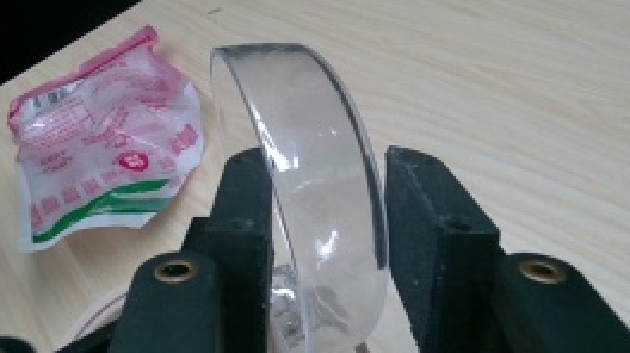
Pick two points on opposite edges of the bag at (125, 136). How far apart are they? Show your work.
Real span: about 13.8 cm
Edge pixels: (19, 195), (198, 96)
Span in the image = sqrt((198 - 19)^2 + (195 - 96)^2) = 205 px
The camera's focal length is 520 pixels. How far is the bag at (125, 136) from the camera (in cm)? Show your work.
Depth = focal length * real span / span in the image = 520 * 13.8 / 205 = 35.0 cm
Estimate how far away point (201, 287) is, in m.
0.067
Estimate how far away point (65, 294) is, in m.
0.313
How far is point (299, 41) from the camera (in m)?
0.441
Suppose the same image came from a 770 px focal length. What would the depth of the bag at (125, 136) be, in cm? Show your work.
Depth = focal length * real span / span in the image = 770 * 13.8 / 205 = 51.8 cm
